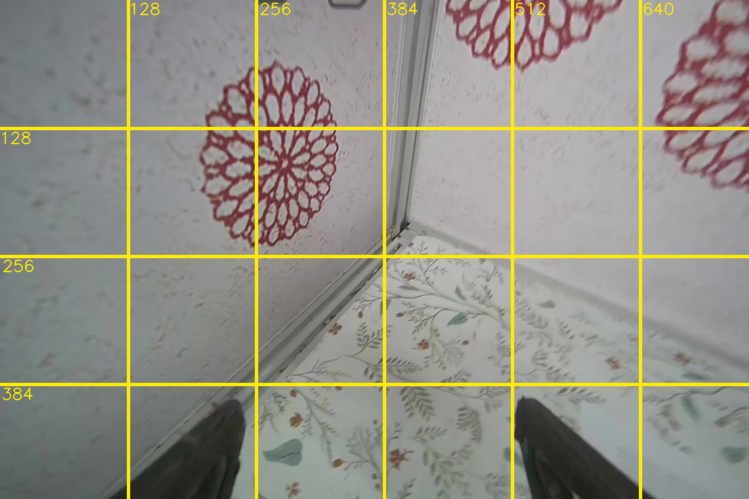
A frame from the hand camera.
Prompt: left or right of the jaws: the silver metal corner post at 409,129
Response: right

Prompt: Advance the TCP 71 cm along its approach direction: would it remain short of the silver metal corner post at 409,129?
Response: No

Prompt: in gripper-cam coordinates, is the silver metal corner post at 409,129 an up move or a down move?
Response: up

